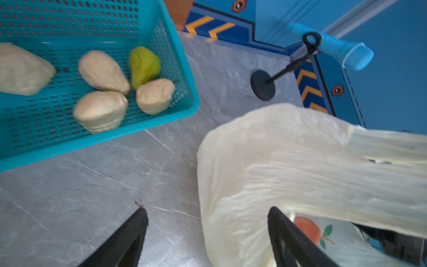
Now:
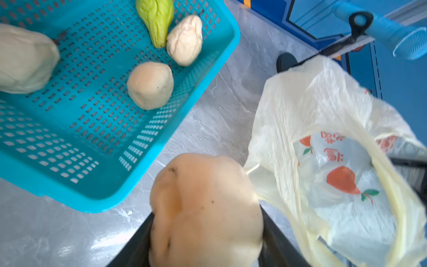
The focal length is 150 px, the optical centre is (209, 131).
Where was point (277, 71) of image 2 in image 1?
[252, 90]
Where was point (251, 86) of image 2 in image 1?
[231, 111]
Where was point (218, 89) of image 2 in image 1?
[200, 124]
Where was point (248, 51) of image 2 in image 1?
[222, 80]
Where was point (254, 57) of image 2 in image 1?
[228, 83]
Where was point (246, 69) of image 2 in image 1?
[222, 97]
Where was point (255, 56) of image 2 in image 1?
[229, 82]
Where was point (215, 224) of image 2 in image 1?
out of view
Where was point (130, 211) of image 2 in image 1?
hidden
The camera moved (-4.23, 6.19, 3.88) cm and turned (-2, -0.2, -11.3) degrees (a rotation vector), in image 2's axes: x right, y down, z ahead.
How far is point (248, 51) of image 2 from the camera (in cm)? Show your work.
Same point in image 1: (222, 80)
Lens distortion: small, but non-square pixels can throw off triangulation
Estimated depth ≈ 45.2 cm
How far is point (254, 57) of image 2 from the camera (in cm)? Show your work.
Same point in image 1: (228, 83)
Lens distortion: small, but non-square pixels can throw off triangulation
Estimated depth ≈ 46.1 cm
